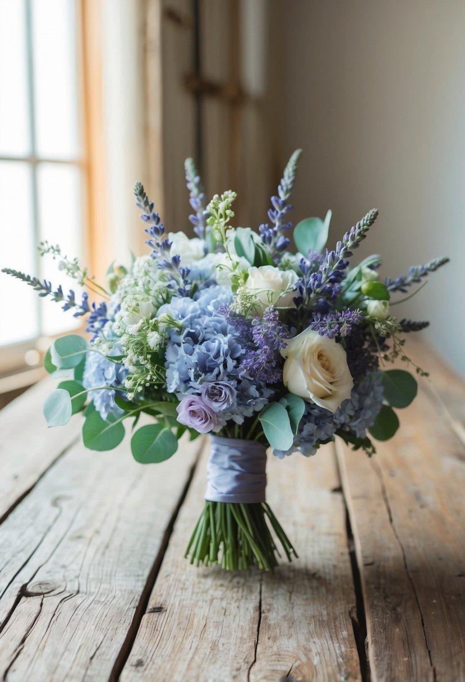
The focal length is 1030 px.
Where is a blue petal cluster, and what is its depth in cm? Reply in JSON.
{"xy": [210, 352], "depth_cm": 90.4}
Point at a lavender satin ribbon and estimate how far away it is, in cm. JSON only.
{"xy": [236, 470], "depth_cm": 98.1}
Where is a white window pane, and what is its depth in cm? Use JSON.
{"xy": [59, 234], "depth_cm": 189.4}
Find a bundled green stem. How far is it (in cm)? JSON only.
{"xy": [237, 537], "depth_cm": 100.8}
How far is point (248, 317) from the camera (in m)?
0.917
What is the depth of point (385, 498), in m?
1.189
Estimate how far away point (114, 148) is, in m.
1.899
